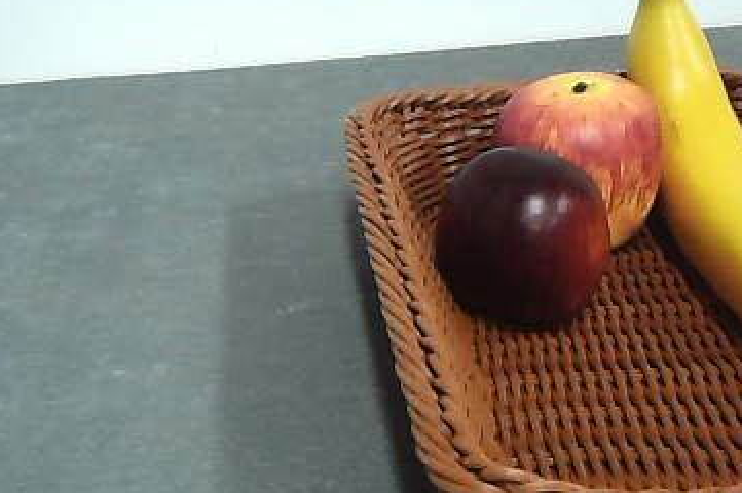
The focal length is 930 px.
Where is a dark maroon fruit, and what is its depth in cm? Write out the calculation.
Position in the image: (525, 216)
Edges: (438, 220), (608, 249)
Span in pixels = √((608 − 438)² + (249 − 220)²) = 172 px
True span ≈ 6.1 cm
Distance = focal length × true span ÷ span in pixels = 930 × 6.1 ÷ 172 = 33.0 cm
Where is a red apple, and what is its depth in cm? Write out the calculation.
Position in the image: (592, 118)
Edges: (533, 83), (656, 193)
Span in pixels = √((656 − 533)² + (193 − 83)²) = 165 px
True span ≈ 6.7 cm
Distance = focal length × true span ÷ span in pixels = 930 × 6.7 ÷ 165 = 37.8 cm
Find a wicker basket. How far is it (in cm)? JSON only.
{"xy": [656, 463], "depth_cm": 29.1}
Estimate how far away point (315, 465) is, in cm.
31.5
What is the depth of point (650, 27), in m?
0.39
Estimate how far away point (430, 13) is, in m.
0.69
